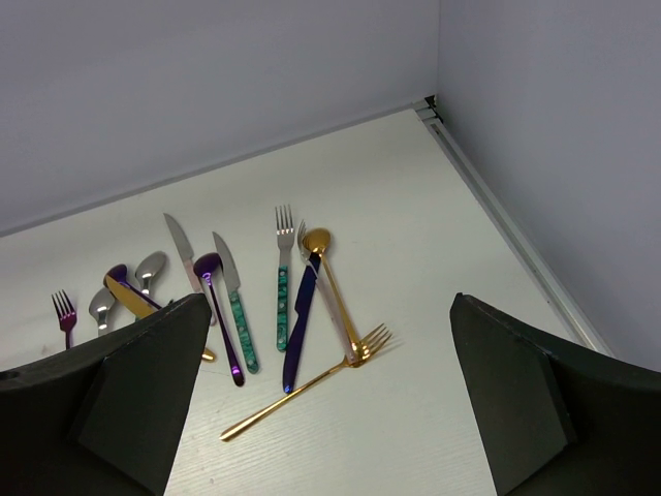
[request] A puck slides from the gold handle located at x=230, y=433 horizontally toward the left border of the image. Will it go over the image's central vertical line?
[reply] no
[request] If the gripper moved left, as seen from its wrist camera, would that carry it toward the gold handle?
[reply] yes
